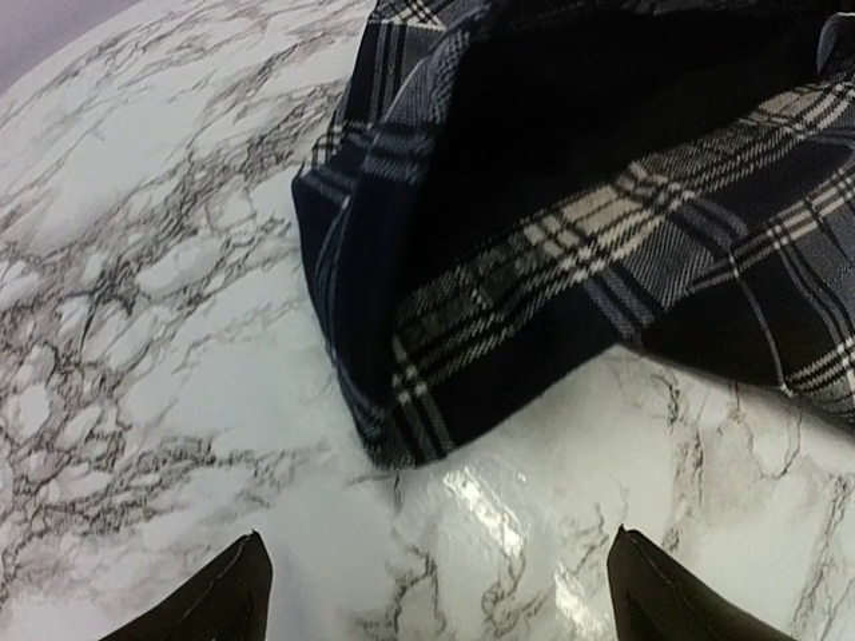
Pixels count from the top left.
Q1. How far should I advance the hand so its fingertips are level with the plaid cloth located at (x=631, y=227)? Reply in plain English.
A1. That'd be 0.043 metres.

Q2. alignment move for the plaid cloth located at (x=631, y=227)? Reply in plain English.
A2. The offset is 0.048 metres to the right and 0.067 metres up.

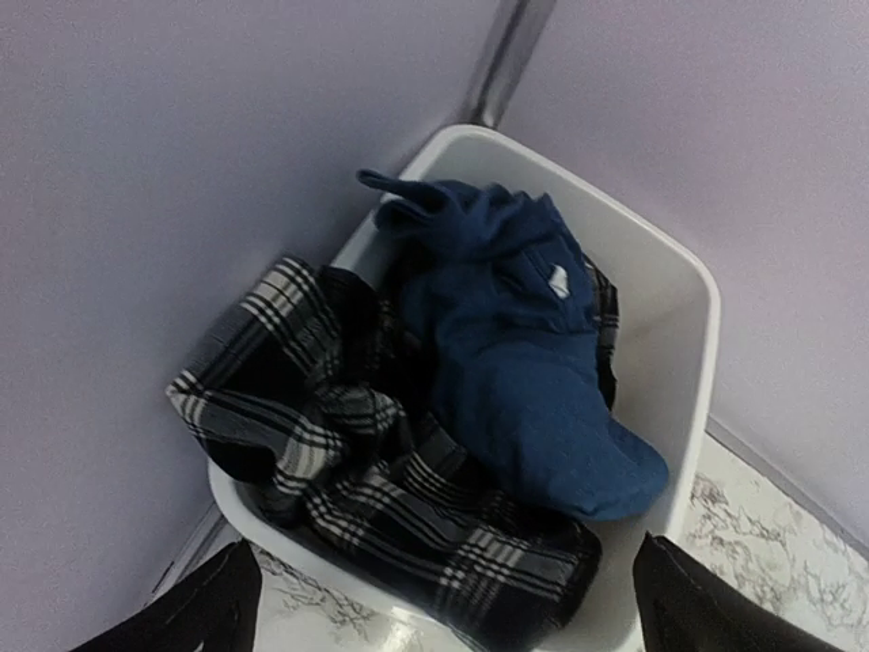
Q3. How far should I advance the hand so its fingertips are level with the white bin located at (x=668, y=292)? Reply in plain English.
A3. That'd be 0.304 metres.

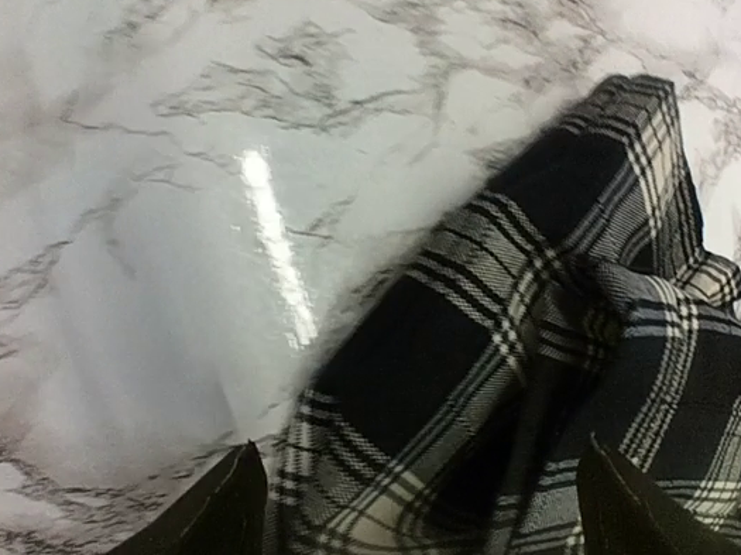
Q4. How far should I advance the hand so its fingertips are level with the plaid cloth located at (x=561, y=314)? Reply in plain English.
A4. That'd be 0.053 metres.

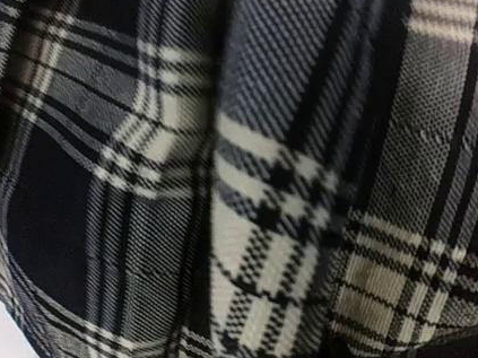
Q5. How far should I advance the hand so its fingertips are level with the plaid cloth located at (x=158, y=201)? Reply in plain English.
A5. That'd be 0.014 metres.

